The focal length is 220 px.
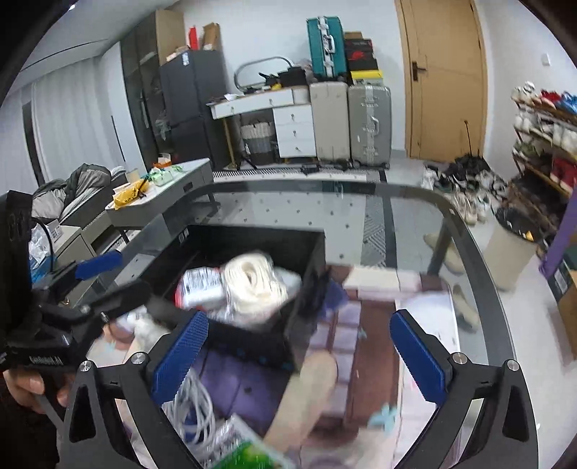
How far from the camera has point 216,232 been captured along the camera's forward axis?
25.2 centimetres

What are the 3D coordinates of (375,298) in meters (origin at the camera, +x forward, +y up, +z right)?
(0.233, -0.054, 0.085)

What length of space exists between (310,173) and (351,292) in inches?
65.75

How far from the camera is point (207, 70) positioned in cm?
156.0

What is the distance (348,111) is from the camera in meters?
1.512

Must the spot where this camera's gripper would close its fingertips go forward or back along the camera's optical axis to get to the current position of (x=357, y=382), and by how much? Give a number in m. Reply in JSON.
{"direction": "forward", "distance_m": 0.034}

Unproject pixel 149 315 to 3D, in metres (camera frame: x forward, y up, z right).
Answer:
(0.212, -0.078, -0.179)

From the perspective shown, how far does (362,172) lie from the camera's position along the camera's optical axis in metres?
1.695

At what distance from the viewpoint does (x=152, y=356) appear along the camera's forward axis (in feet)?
0.205

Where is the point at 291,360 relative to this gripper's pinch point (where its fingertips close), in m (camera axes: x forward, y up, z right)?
(0.021, -0.045, -0.007)

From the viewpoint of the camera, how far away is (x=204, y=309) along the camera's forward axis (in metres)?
0.209

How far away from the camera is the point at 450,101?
56.11 inches

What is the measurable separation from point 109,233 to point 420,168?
9.244 ft

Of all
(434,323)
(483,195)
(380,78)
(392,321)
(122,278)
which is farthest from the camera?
(380,78)

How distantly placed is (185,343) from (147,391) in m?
0.035

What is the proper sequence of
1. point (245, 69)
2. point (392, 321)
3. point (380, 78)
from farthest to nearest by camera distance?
point (245, 69), point (380, 78), point (392, 321)

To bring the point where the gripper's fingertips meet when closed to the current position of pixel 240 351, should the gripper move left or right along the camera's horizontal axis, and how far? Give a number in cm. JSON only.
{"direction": "left", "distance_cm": 5.1}

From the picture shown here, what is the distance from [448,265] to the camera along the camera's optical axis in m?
0.264

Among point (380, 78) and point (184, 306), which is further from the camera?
point (380, 78)

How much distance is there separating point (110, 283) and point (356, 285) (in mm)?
466

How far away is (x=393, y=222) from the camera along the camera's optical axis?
36.7 centimetres

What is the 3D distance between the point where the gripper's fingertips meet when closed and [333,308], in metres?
0.110

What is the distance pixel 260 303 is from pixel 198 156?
7.866 ft

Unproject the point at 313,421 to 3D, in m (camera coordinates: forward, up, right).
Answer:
(0.140, -0.139, 0.012)

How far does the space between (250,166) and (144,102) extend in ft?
5.681

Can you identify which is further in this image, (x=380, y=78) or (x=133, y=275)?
(x=380, y=78)

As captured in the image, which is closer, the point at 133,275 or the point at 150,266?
the point at 150,266
